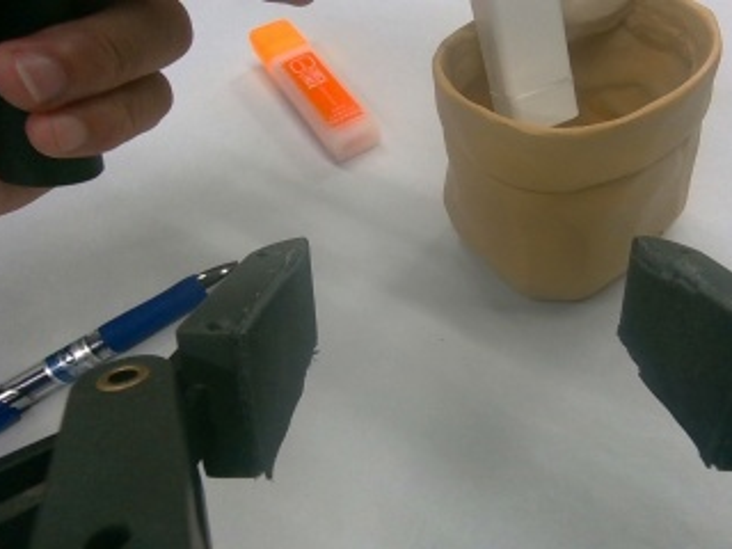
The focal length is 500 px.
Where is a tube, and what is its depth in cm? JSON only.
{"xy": [527, 58], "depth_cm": 13.3}
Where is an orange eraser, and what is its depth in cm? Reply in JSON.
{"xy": [314, 88], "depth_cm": 24.3}
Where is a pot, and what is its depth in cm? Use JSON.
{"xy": [568, 216], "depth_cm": 13.5}
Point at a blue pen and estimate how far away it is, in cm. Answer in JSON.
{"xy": [122, 332], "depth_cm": 18.0}
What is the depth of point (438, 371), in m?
0.166
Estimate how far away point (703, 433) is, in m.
0.079
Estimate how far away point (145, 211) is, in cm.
23.0
